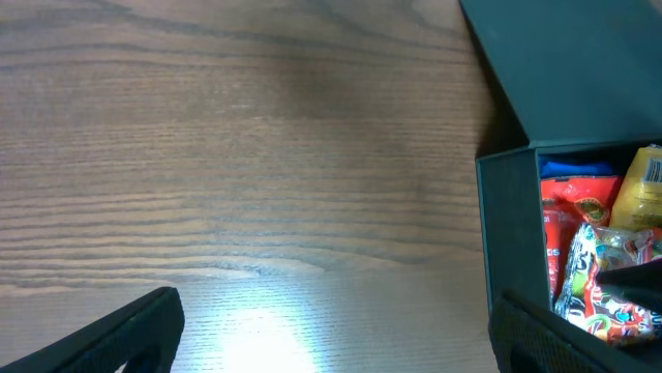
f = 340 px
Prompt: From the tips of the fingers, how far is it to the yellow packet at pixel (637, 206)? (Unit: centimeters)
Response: 30.8 centimetres

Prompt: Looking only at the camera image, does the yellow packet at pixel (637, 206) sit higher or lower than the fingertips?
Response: higher

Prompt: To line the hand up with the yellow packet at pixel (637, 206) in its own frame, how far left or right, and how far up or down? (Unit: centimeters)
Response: 25.0 centimetres to the right / 6.2 centimetres down

